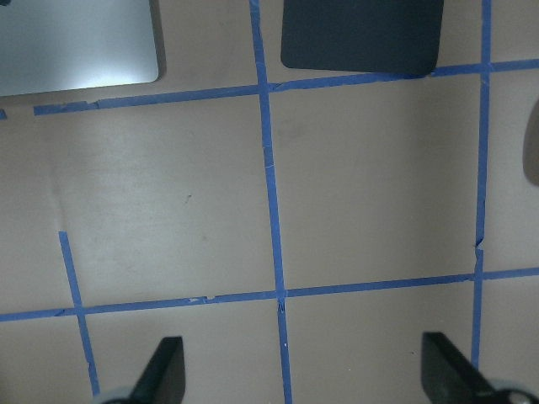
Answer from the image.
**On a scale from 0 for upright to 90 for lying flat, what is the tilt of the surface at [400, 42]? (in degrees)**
90

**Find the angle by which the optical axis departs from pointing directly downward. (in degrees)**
13

